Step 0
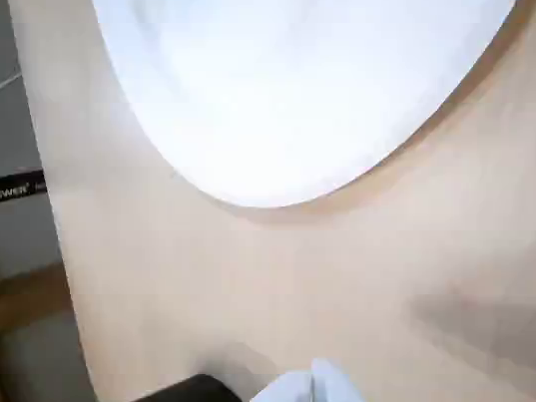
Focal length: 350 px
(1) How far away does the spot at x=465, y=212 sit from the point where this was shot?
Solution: approximately 96 mm
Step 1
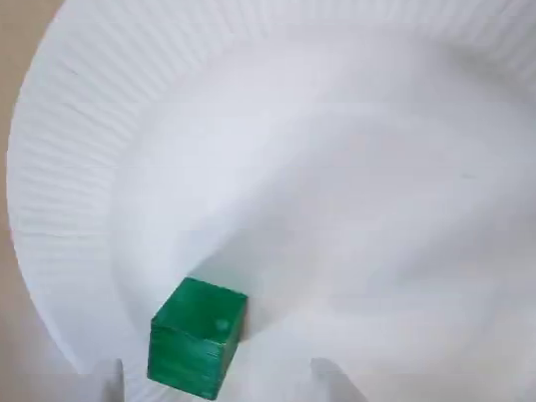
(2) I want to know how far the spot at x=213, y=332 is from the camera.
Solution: approximately 92 mm
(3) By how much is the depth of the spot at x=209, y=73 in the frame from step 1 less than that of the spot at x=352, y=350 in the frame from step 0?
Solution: 37 mm
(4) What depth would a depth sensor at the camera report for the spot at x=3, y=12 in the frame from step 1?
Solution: approximately 92 mm
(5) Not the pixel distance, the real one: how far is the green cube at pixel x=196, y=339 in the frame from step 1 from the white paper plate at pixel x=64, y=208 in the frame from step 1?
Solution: approximately 58 mm
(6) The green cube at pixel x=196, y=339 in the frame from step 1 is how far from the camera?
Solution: approximately 89 mm
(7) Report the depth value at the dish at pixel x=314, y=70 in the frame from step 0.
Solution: approximately 107 mm
